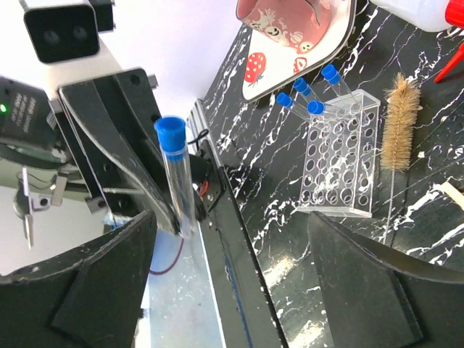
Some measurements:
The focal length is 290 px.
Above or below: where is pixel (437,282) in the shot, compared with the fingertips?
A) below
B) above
A) below
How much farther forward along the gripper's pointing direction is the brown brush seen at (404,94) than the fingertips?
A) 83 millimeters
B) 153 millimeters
B) 153 millimeters
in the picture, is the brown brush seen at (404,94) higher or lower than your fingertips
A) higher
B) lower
A) higher
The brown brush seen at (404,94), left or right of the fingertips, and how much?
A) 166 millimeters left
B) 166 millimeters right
B) 166 millimeters right
